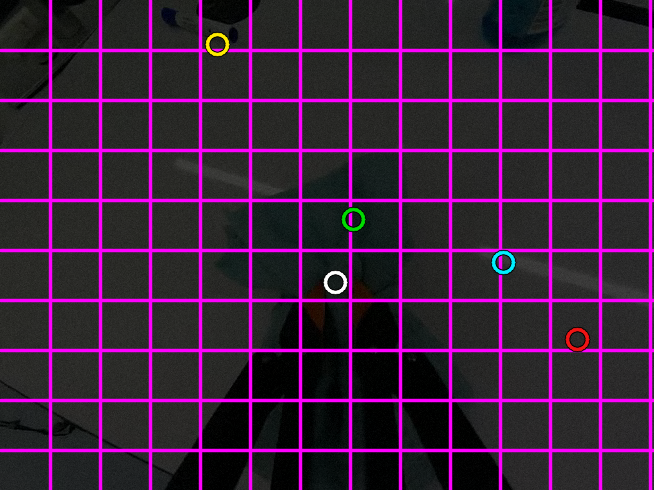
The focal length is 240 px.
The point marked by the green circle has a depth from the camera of 17 cm.
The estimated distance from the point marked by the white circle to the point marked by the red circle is 20 cm.
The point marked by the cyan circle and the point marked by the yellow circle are 42 cm apart.
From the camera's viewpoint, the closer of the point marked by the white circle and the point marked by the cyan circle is the point marked by the white circle.
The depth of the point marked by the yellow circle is 31 cm.
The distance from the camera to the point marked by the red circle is 19 cm.
